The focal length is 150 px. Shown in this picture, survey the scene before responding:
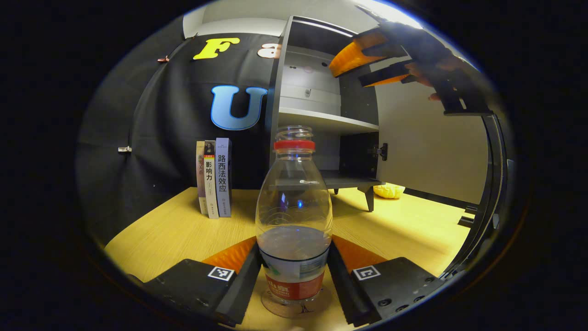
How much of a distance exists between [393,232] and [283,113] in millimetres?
479

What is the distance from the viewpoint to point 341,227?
14.89 inches

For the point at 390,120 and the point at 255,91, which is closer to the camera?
the point at 390,120

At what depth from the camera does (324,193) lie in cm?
10.3

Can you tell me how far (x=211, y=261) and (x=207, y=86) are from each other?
91.8 cm

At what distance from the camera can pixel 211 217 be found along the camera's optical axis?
36.5cm

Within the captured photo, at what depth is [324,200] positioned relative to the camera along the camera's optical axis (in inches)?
3.98

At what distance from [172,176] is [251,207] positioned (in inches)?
20.58

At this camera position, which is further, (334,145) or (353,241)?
(334,145)

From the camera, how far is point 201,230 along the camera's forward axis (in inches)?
11.70

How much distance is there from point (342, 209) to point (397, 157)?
0.949 ft

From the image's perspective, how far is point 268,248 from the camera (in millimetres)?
94

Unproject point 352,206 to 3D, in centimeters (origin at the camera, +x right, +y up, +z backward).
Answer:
(24.1, -17.9, -54.2)

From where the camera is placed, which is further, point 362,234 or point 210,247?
point 362,234

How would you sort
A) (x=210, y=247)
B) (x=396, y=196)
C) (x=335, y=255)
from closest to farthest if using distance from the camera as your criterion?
(x=335, y=255) < (x=210, y=247) < (x=396, y=196)

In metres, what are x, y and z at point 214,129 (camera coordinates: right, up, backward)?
(-0.405, 0.223, -0.666)

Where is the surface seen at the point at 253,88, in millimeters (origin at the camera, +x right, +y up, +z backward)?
(-224, 511, -709)

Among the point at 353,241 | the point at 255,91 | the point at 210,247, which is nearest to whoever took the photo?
the point at 210,247

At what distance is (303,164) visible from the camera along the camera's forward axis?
10.4 cm

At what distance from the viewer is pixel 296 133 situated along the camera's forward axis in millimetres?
104

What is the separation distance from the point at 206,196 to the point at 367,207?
1.893ft

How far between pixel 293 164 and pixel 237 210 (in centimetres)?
43.0

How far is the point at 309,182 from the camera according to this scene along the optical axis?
3.90 inches
